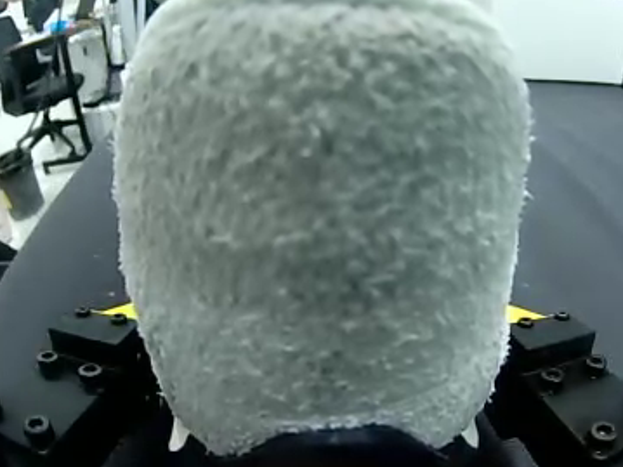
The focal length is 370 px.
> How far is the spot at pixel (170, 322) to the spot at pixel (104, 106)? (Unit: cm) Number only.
196.5
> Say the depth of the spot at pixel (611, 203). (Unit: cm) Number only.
18.1
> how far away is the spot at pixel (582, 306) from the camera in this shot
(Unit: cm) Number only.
12.9
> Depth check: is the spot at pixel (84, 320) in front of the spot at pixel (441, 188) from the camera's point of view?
No.
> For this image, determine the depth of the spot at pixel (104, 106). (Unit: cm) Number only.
159.6
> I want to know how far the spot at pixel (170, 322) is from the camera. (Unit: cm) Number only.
5.6
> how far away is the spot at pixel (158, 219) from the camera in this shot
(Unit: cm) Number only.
5.1
